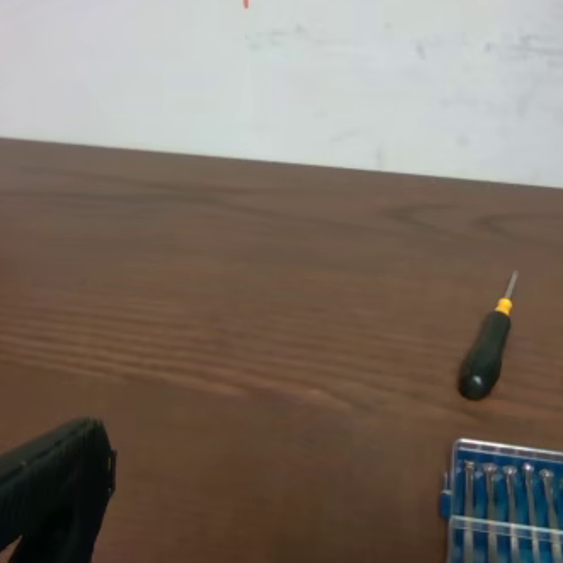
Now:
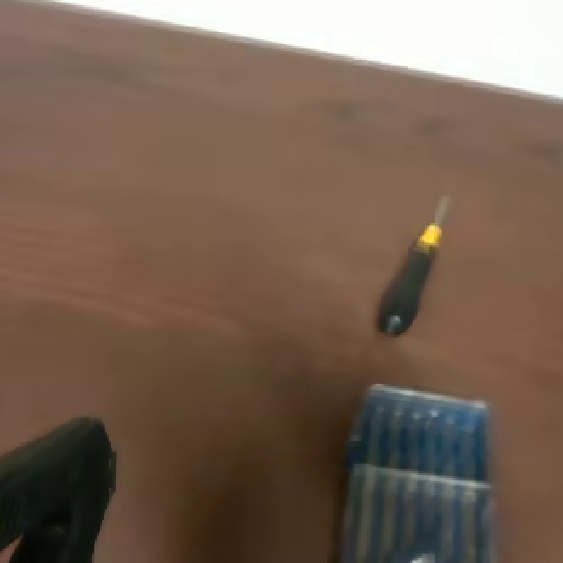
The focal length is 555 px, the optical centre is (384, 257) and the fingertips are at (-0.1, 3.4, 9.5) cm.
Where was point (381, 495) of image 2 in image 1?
[484, 549]
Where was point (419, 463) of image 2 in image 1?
[519, 516]
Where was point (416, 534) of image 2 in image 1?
out of view
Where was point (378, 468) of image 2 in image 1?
[475, 520]
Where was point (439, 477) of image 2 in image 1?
[543, 529]
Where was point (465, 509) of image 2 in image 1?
out of view
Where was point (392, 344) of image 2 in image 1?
[477, 406]
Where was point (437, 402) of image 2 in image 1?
[531, 455]
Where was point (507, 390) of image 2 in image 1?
out of view
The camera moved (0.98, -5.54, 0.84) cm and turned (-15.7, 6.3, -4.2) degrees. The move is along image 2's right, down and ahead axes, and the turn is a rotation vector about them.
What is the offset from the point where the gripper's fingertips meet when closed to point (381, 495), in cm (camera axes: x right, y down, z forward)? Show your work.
Match in image 1: (484, 549)
Lens distortion: small
Without the rotation = (484, 549) rotated by (15.7, -6.3, 4.2) degrees = (401, 377)
Parallax in y = 377 - 495 = -118 px
Pixels from centre = 377 - 257 = 120 px
Depth = (focal length * move down - pixels from centre * move ahead) / parallax = (555 * (-5.54) - 120 * 0.84) / (-118) = (-3074.7 - 100.8) / (-118) = -3175.5 / (-118) = 26.9 cm
Right of the camera: about -0.2 cm
Down from the camera: about 11.7 cm
From the fingertips = (right, down, depth) - fingertips = (-0.2, 11.7, 26.9) - (-0.1, 3.4, 9.5) = (-0.1, 8.3, 17.4) cm
Between the fingers? no
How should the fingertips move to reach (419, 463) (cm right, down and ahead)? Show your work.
Match in image 1: (519, 516)
Lens distortion: small
Without the rotation = (519, 516) rotated by (15.7, -6.3, 4.2) degrees = (435, 351)
Parallax in y = 351 - 463 = -112 px
Pixels from centre = 351 - 257 = 94 px
Depth = (focal length * move down - pixels from centre * move ahead) / parallax = (555 * (-5.54) - 94 * 0.84) / (-112) = (-3074.7 - 78.96) / (-112) = -3153.66 / (-112) = 28.2 cm
Right of the camera = (x - centre x) * depth / focal length = (419 - 384) * 28.2 / 555 = 1.8 cm
Down from the camera = (y - centre y) * depth / focal length = (463 - 257) * 28.2 / 555 = 10.5 cm
From the fingertips = (right, down, depth) - fingertips = (1.8, 10.5, 28.2) - (-0.1, 3.4, 9.5) = (1.9, 7.1, 18.7) cm
Between the fingers? no
